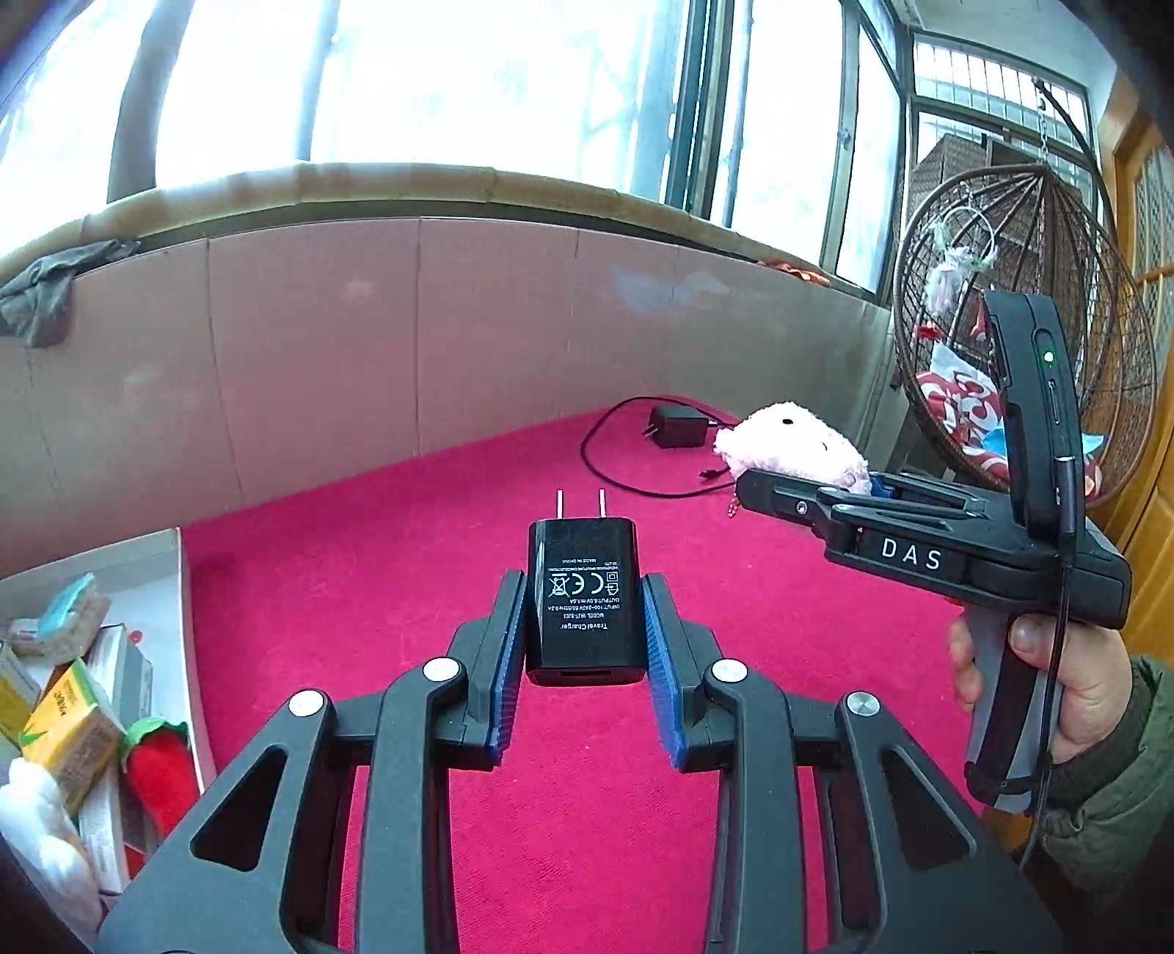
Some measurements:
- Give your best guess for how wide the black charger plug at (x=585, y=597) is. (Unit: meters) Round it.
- About 0.03 m across.
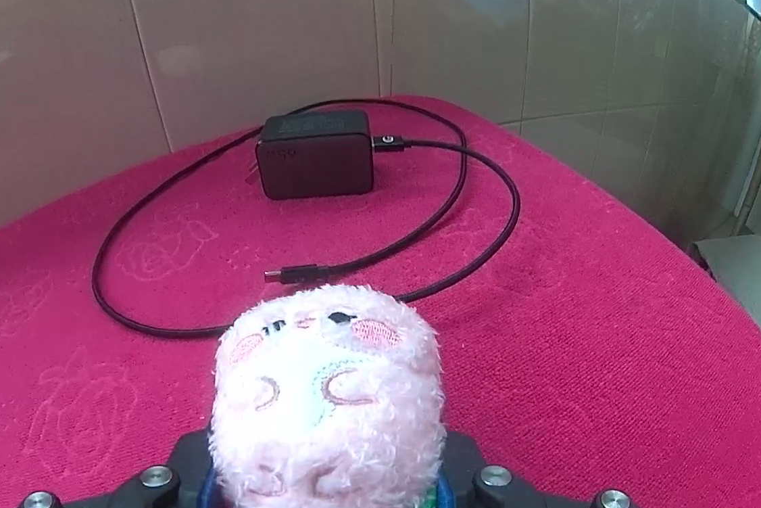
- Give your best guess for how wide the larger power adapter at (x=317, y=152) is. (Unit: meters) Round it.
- About 0.07 m across.
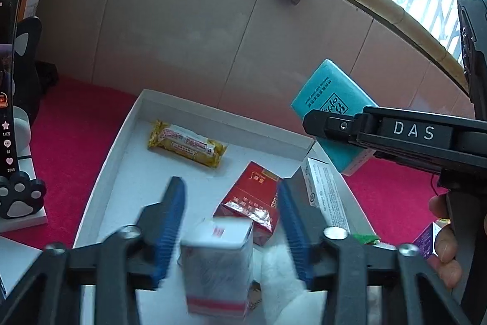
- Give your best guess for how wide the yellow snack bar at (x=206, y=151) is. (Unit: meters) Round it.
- About 0.03 m across.
